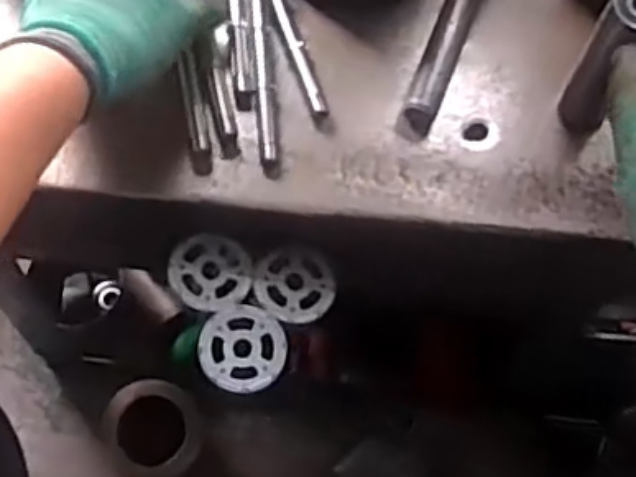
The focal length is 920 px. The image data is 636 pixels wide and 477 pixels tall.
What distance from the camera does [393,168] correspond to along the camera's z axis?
55.4 cm

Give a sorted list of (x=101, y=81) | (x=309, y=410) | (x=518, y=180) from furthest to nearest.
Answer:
1. (x=309, y=410)
2. (x=518, y=180)
3. (x=101, y=81)

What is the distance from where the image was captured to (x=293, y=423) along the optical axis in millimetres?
925

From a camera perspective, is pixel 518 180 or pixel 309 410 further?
pixel 309 410

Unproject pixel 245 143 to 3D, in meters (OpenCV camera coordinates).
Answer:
(-0.044, -0.057, 0.556)

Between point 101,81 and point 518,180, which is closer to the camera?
point 101,81

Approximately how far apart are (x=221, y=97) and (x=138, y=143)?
5.7cm

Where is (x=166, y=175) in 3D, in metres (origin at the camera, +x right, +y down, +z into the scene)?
(-0.091, -0.038, 0.546)

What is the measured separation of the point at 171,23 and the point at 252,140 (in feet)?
0.321

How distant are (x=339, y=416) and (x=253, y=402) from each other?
8.7 cm

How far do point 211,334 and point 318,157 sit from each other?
0.125m

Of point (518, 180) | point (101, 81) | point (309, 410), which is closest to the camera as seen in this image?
point (101, 81)

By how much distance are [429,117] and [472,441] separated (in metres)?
0.464

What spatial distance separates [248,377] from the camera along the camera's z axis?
54.7 cm

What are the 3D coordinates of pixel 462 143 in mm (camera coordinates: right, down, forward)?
(87, -57, 569)

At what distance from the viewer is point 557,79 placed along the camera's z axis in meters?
0.584

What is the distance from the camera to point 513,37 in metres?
0.597

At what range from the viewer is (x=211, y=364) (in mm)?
545

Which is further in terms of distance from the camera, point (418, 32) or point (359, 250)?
point (359, 250)

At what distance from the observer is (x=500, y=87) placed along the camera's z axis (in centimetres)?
58.3

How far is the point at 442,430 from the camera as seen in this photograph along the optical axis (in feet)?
3.050

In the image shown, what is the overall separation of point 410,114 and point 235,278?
14.6cm

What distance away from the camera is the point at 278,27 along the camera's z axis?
57.2cm
